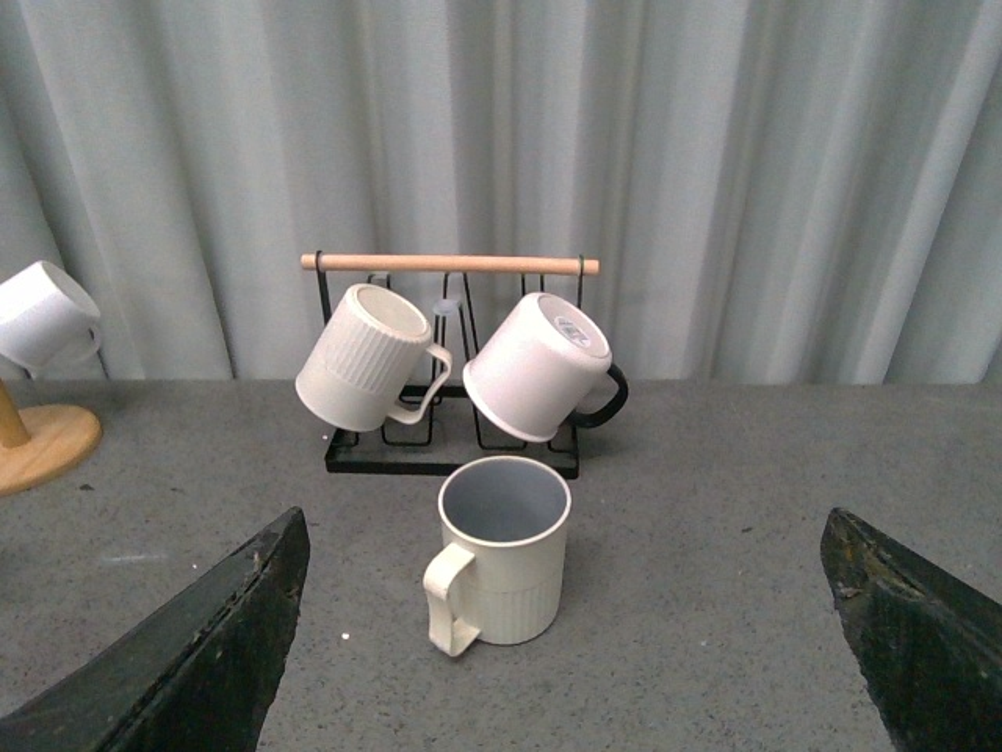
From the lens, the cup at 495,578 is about 369 millimetres away.
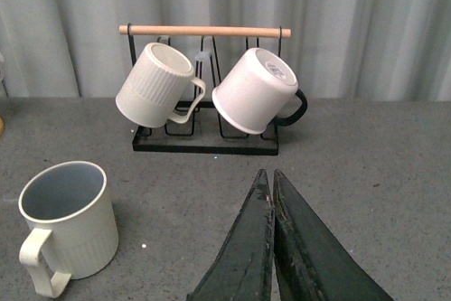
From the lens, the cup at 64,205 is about 396 millimetres away.
